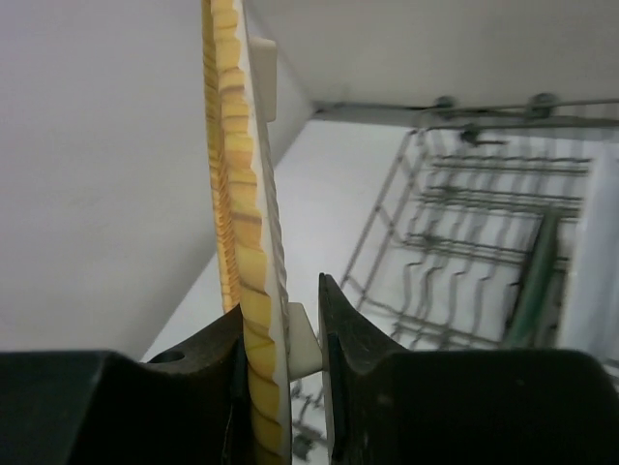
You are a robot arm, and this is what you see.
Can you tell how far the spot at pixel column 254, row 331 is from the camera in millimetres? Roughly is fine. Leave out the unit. 84
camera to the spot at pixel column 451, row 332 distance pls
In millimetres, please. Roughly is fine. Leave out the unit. 444
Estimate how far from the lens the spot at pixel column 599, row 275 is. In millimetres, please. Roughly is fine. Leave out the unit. 232
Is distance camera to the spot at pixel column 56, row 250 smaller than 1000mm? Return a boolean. True
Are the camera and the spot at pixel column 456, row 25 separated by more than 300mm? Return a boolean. True
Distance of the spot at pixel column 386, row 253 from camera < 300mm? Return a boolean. False
